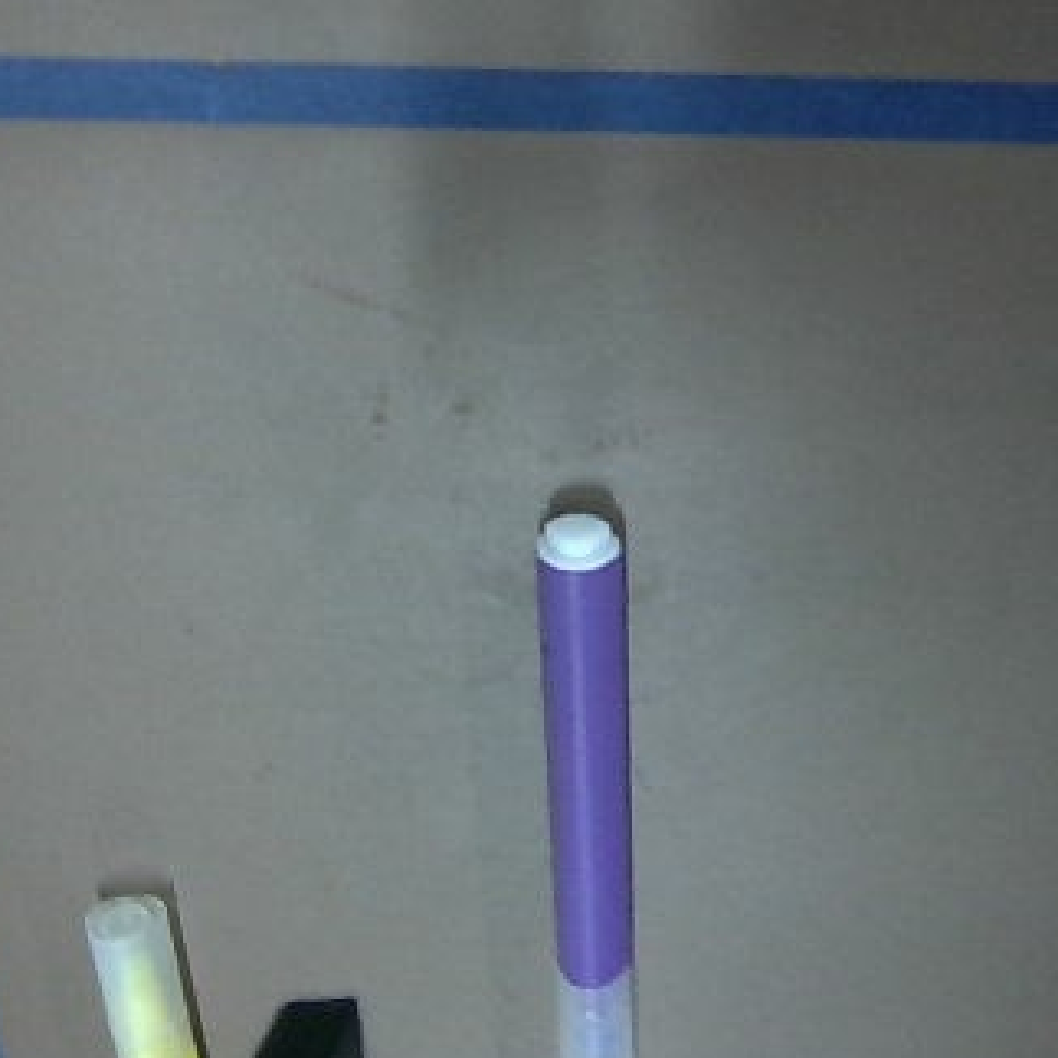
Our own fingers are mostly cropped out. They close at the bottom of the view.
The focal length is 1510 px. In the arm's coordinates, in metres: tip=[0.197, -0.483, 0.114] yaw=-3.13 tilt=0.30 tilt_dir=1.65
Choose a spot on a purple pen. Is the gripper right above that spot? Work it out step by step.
Purple pen: at (578, 545)
Going straight down, the gripper lands at: (756, 546)
Error right in the picture ≈ -0.031 m
Error up in the picture ≈ 0.001 m
Picture right, in the arm's axes = (cos(yaw), sin(yaw)) = (cos(-3.13), sin(-3.13)) = (-1.000, -0.012)
Picture up, in the arm's axes = (-sin(yaw), cos(yaw)) = (0.012, -1.000)
Move = error right · picture right + error up · picture up = -0.031 · (-1.000, -0.012) + 0.001 · (0.012, -1.000) = (0.031, -0.001) m
Target = tip + move = (0.197, -0.483) + (0.031, -0.001) = (0.228, -0.484) m
Distance to move = √(0.031² + (-0.001)²) = 0.031 m
Lined up (within 0.02 m)? 0.031 ≥ 0.02, so no
